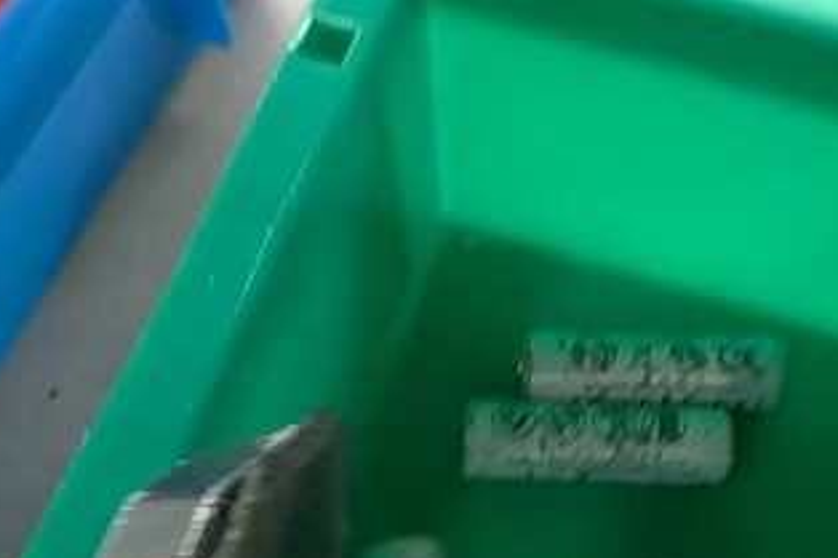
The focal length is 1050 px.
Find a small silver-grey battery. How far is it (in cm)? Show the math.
Pixel: (569, 364)
Opposite edges: (521, 365), (780, 373)
Apparent span = sqrt((780 - 521)^2 + (373 - 365)^2) = 259 px
Actual span: about 4.9 cm
Distance from the camera = focal length * actual span / apparent span = 1050 * 4.9 / 259 = 19.9 cm
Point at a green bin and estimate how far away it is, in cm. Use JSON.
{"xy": [527, 52], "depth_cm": 16.7}
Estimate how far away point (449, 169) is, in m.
0.204
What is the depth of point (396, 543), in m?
0.186
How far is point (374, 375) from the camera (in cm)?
20.0
